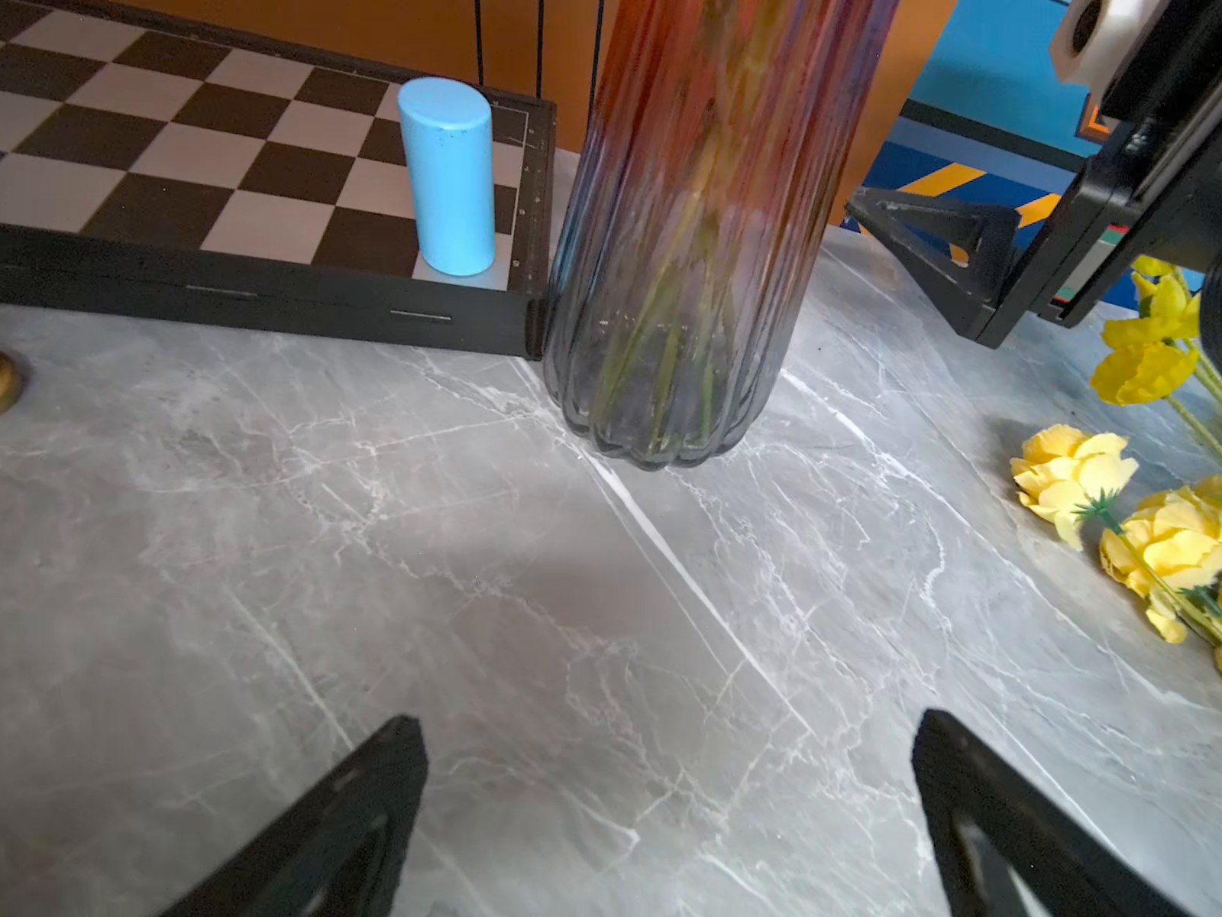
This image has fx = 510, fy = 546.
The blue cylinder at (x=447, y=175) less wide than 4 cm? (yes/no) yes
Find the real distance, not the image one, between the chessboard at (x=193, y=158) and the blue cylinder at (x=447, y=175). 12.4 cm
closest to cam between the chessboard at (x=193, y=158) and the blue cylinder at (x=447, y=175)? the blue cylinder
